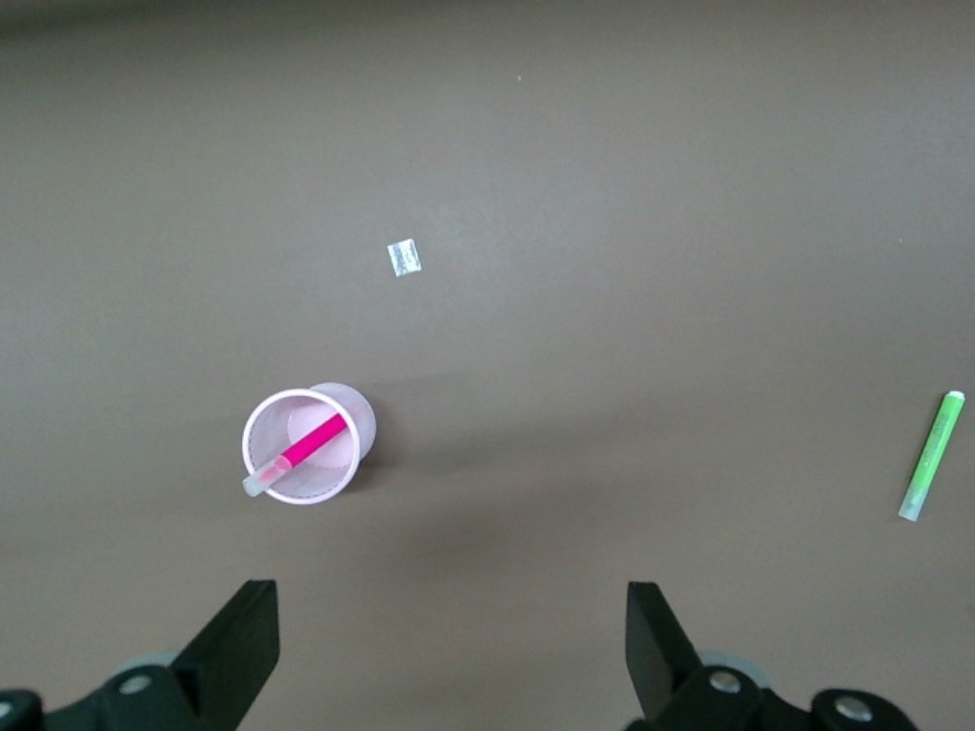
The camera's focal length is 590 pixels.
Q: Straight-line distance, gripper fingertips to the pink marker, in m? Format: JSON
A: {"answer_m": 0.326}
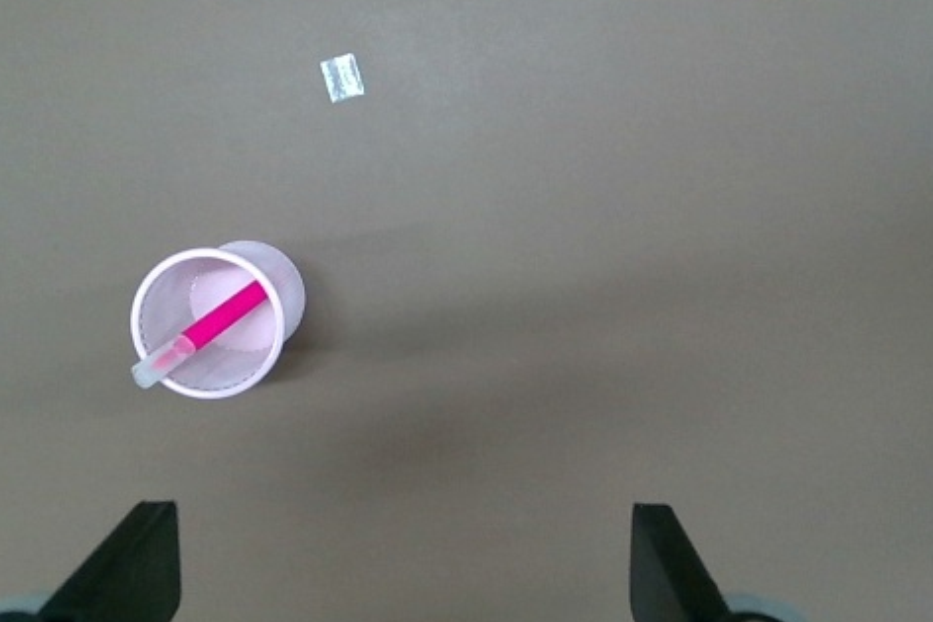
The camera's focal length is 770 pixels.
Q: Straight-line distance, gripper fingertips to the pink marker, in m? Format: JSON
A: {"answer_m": 0.327}
